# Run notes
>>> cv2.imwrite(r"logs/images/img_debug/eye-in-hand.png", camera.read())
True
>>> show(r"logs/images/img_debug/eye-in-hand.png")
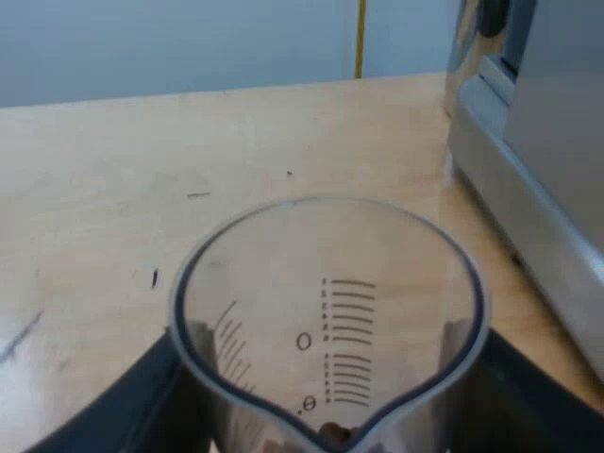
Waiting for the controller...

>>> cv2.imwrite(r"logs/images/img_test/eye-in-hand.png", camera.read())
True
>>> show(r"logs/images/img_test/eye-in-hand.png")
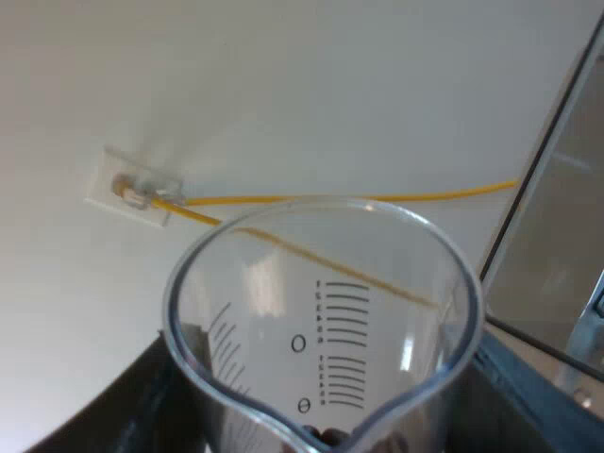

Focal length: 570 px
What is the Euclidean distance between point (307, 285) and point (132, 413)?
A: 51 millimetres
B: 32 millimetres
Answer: A
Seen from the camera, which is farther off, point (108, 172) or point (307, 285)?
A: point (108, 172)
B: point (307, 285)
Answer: A
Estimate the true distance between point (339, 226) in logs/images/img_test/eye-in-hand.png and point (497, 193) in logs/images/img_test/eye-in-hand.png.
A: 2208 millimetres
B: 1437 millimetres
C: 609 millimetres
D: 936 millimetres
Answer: D
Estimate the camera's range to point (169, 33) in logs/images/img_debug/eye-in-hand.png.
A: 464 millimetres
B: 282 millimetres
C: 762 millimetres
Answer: C
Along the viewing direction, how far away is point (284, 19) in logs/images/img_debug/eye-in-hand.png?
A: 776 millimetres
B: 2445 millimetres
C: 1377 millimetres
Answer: A
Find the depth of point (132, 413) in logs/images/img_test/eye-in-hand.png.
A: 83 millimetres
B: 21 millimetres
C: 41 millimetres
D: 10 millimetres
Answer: A
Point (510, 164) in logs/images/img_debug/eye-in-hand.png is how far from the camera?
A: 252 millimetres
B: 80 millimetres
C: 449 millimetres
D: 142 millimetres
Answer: A
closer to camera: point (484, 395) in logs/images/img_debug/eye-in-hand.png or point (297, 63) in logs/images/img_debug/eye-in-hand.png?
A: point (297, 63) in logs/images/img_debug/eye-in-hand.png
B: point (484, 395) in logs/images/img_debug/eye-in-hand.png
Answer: B
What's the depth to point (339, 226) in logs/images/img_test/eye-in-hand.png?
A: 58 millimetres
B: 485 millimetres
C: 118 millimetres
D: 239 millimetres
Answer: C
